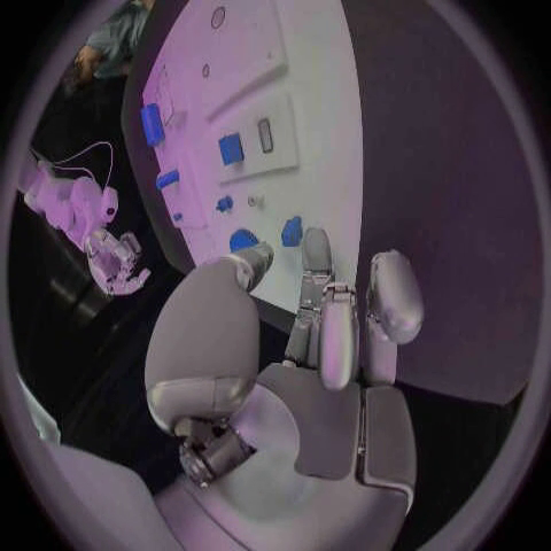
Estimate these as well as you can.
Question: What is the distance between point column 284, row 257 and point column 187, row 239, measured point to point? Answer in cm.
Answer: I get 28.6 centimeters.

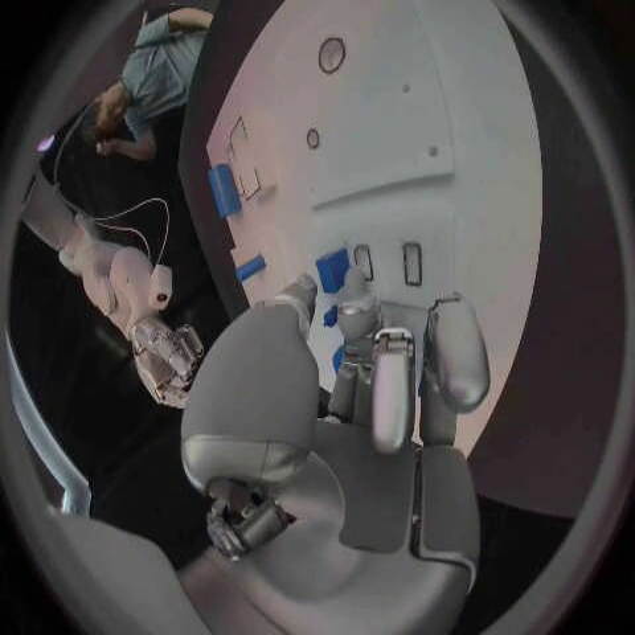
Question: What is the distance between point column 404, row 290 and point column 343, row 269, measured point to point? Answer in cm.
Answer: I get 4.7 centimeters.

